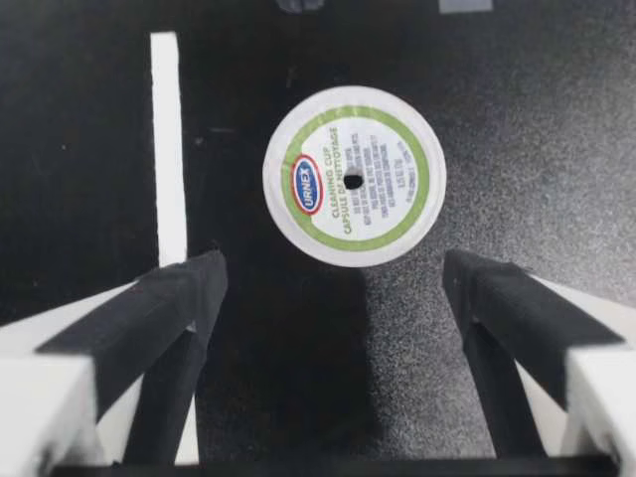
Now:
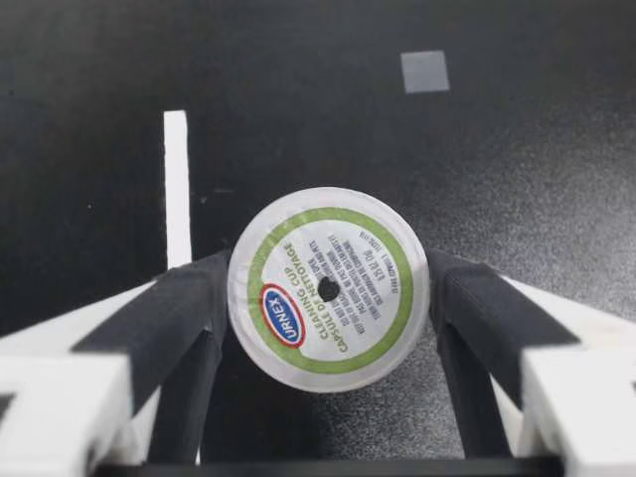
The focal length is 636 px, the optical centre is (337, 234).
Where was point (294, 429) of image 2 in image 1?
[306, 410]
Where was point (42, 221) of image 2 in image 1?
[8, 165]
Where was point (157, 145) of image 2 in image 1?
[143, 75]
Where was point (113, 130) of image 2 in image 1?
[90, 56]
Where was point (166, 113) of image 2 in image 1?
[153, 35]
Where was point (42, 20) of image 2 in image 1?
out of view
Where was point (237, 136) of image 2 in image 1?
[237, 64]
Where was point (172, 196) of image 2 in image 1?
[161, 136]
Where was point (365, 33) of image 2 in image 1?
out of view
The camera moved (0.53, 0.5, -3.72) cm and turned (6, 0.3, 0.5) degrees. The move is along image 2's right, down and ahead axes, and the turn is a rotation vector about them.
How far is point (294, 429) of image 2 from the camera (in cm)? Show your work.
Same point in image 1: (306, 410)
Lens distortion: small
Without the rotation = (306, 410) rotated by (-6, -0.3, -0.5) degrees = (303, 484)
Parallax in y = 484 − 429 = 55 px
Pixels from centre = 484 − 234 = 250 px
Depth = (focal length × move down − pixels from centre × move ahead) ÷ parallax = (636 × 0.5 − 250 × (-3.72)) ÷ 55 = (318 − (-930)) ÷ 55 = 1248 ÷ 55 = 22.7 cm
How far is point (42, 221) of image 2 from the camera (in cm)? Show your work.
Same point in image 1: (8, 165)
Lens distortion: small
Without the rotation = (8, 165) rotated by (-6, -0.3, -0.5) degrees = (5, 235)
Parallax in x = 5 − 42 = -37 px
Pixels from centre = 5 − 337 = -332 px
Depth = (focal length × move right − pixels from centre × move ahead) ÷ parallax = (636 × 0.53 − (-332) × (-3.72)) ÷ (-37) = (337.08 − 1235.04) ÷ (-37) = -897.96 ÷ (-37) = 24.3 cm
